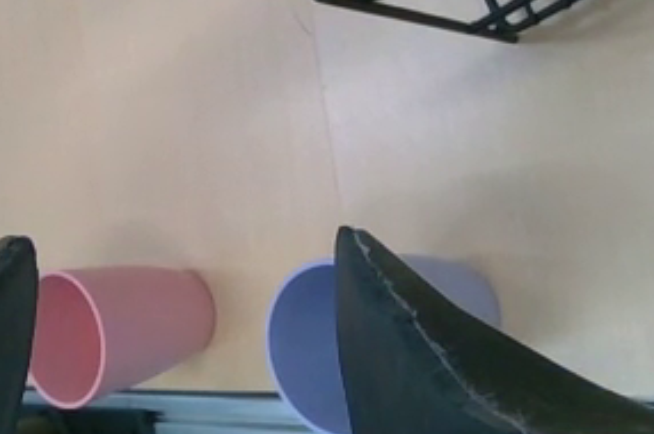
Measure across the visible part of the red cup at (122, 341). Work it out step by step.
Physical size ≈ 6.8 cm
Opposite edges: (122, 268), (122, 389)
Size in the image = 389 - 268 = 121 px
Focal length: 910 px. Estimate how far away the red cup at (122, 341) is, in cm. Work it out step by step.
Distance from the camera = focal length × physical size / size in the image = 910 × 6.8 / 121 = 51.1 cm
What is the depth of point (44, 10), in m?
0.684
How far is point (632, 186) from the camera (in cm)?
40.3
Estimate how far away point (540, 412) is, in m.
0.076
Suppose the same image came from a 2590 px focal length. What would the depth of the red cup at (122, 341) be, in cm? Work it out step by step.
Distance from the camera = focal length × physical size / size in the image = 2590 × 6.8 / 121 = 145.6 cm
